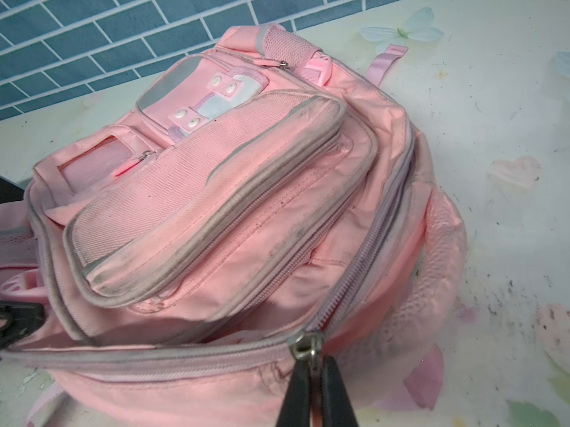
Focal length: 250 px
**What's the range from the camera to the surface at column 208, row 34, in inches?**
It's about 19.4 in away.

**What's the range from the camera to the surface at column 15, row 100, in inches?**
It's about 24.9 in away.

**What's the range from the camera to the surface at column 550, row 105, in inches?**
It's about 8.9 in away.

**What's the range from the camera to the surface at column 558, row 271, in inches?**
It's about 6.3 in away.

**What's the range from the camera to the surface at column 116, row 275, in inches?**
It's about 6.9 in away.

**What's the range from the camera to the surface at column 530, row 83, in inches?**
It's about 9.7 in away.

